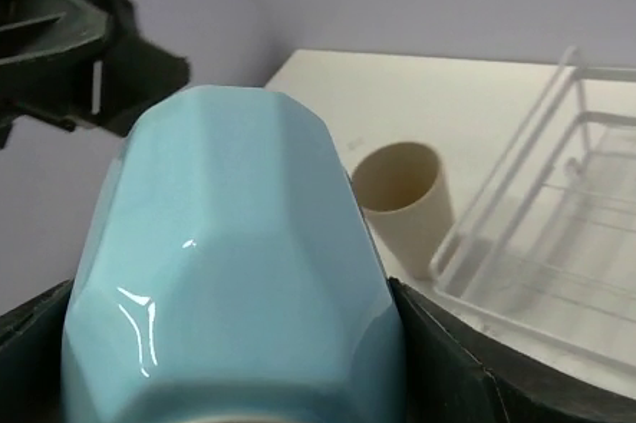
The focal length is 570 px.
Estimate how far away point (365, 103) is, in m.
0.797
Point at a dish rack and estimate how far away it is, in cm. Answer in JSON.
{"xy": [573, 251], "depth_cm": 51.6}
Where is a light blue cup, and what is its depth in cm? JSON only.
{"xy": [234, 364], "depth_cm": 9.0}
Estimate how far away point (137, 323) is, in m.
0.097
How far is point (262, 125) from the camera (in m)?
0.144
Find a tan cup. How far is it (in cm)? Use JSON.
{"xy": [401, 179], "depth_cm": 55.3}
